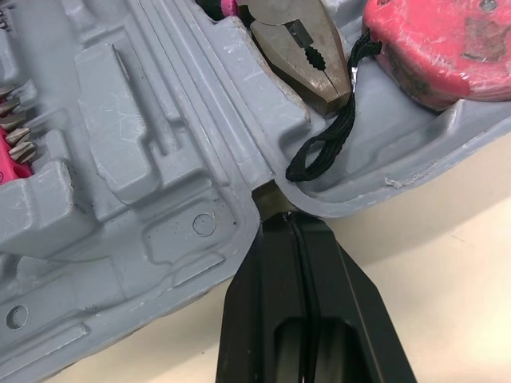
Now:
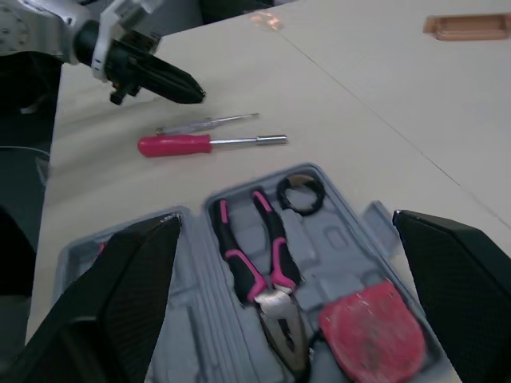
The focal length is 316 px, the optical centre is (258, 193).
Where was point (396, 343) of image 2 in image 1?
out of view
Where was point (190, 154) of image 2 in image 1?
out of view
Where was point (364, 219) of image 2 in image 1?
out of view
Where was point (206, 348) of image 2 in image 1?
[154, 95]
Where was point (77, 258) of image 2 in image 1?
out of view
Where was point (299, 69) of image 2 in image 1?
out of view
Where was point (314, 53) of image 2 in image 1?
out of view
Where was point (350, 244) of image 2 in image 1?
out of view
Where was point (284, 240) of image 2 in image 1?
out of view
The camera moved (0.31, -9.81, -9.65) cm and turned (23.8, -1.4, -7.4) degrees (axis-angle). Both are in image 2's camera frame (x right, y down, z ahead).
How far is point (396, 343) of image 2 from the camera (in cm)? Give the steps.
In image 1: out of view, so can't triangulate
Depth ≈ 20.3 cm
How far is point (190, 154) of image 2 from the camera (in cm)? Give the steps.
In image 1: out of view, so can't triangulate
Depth ≈ 37.7 cm
